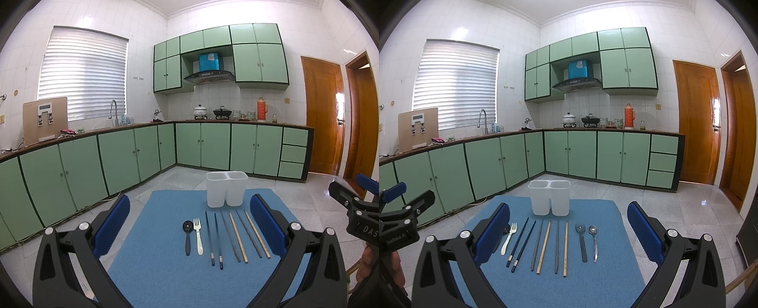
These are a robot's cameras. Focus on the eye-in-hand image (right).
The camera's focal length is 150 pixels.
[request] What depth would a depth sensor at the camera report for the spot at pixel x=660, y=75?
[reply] About 6 feet
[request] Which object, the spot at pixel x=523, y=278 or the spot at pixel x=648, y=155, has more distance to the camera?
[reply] The spot at pixel x=648, y=155
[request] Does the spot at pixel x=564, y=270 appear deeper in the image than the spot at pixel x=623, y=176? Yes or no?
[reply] No
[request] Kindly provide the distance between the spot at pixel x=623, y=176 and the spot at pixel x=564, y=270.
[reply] About 6 feet
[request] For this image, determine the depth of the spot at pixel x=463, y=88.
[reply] About 5 feet
